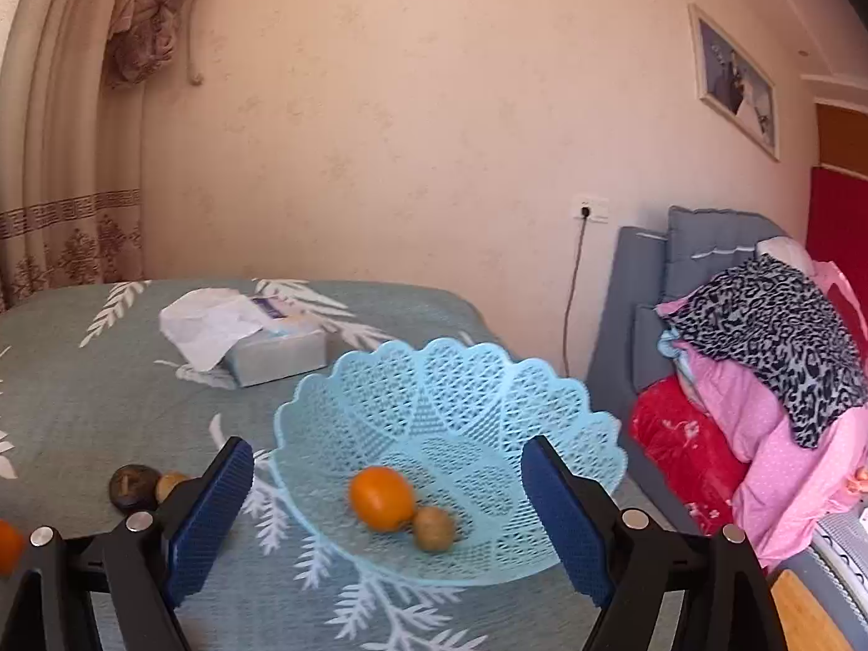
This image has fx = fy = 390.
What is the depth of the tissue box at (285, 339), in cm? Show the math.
Real size ≈ 7.3 cm
Opposite edges: (264, 382), (298, 314)
Size in the image = √((298 − 264)² + (382 − 314)²) = 76 px
Depth = focal length × real size / size in the image = 390 × 7.3 / 76 = 37.5 cm
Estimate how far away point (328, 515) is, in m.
0.192
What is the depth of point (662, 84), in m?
1.040
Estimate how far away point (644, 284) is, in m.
1.242
